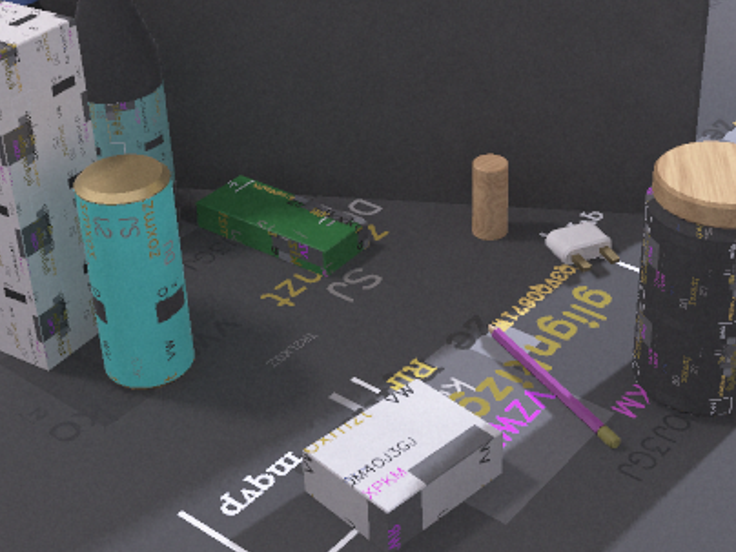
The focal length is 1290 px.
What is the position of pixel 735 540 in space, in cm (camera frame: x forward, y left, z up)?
(65.3, -18.5, -13.3)

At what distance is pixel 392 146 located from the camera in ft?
3.025

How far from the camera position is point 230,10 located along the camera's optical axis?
885mm

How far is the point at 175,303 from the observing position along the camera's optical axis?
0.751 metres

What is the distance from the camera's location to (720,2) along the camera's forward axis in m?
1.243

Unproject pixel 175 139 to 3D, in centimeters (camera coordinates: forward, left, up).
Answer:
(95.1, 14.1, 10.1)

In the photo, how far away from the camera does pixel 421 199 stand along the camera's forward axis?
943 millimetres

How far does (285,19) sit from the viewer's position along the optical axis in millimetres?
881

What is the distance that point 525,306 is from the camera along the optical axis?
2.718 feet

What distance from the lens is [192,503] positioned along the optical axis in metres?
0.694

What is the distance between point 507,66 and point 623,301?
0.180 meters

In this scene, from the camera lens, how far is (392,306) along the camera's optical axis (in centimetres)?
83.5

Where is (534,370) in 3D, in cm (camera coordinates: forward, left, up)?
(76.4, -9.9, -5.6)
